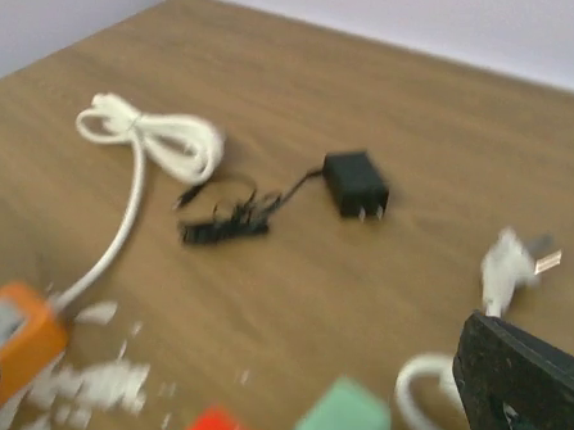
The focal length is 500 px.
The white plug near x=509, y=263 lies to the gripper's right.
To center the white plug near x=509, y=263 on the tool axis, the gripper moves 16.8 centimeters right and 10.7 centimeters down.
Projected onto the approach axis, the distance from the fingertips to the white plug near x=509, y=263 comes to 17.1 centimeters.
